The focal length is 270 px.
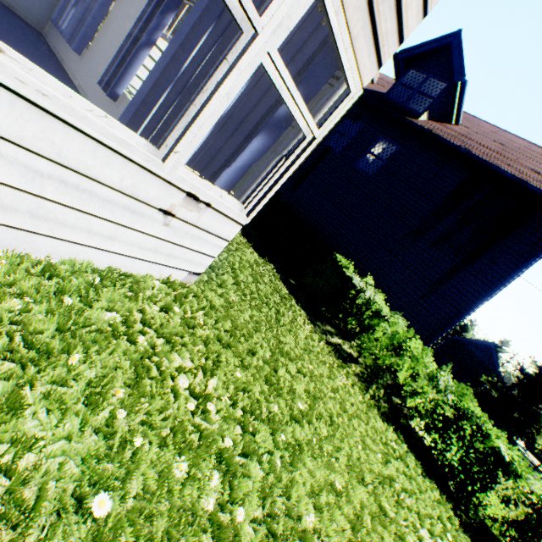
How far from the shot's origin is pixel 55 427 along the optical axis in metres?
1.26

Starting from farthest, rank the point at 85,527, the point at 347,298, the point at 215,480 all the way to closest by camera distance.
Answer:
the point at 347,298
the point at 215,480
the point at 85,527

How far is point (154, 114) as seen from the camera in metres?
2.05

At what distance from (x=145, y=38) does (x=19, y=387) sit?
5.93m

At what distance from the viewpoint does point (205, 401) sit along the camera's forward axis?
193cm

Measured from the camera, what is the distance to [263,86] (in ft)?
7.66

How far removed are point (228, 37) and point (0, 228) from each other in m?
1.93

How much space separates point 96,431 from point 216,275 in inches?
96.2

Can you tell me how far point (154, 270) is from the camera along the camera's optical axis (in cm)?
250

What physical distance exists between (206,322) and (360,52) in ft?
8.69

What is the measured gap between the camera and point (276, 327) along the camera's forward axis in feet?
13.2

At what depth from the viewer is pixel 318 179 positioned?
12.5 meters

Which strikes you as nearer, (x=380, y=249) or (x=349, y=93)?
(x=349, y=93)

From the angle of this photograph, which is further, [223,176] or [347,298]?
[347,298]

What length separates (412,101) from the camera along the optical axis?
13.4 meters

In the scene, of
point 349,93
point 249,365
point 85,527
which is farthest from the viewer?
point 249,365

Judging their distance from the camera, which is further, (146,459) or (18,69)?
(146,459)

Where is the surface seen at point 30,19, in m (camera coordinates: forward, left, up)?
(8.08, 7.18, 7.48)

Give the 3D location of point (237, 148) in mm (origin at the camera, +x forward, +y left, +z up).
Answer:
(2547, 314, 1150)

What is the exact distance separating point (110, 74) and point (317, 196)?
8.87m

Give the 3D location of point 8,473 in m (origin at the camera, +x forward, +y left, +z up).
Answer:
(1.09, 1.06, -0.82)

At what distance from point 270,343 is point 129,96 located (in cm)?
529

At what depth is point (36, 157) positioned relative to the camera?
56.2 inches
